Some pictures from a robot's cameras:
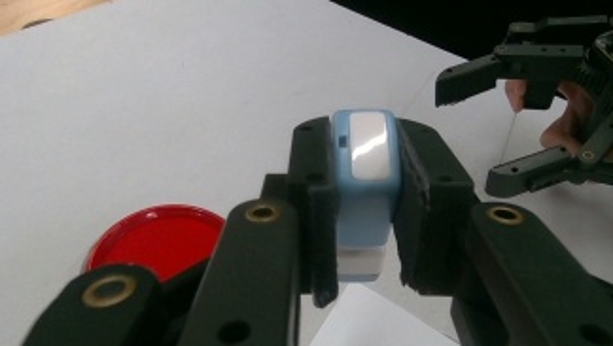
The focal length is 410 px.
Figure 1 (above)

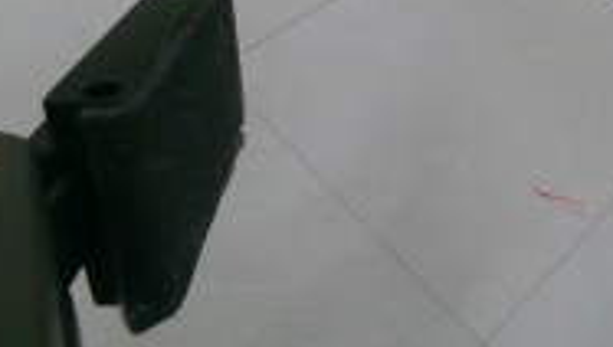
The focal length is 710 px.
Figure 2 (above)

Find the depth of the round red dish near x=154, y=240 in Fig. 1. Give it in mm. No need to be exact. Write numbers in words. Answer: two hundred sixteen millimetres
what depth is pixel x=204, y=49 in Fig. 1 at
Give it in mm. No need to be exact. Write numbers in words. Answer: three hundred seventy-five millimetres
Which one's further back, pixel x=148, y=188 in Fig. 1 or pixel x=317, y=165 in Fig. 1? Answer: pixel x=148, y=188 in Fig. 1
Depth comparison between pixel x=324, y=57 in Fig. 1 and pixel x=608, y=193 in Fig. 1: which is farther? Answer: pixel x=324, y=57 in Fig. 1
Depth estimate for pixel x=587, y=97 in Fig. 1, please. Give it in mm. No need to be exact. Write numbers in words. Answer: two hundred fifty-six millimetres
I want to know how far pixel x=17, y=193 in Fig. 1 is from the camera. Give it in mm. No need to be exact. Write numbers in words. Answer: two hundred thirty-eight millimetres
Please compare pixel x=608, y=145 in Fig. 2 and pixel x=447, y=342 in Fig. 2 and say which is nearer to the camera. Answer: pixel x=447, y=342 in Fig. 2
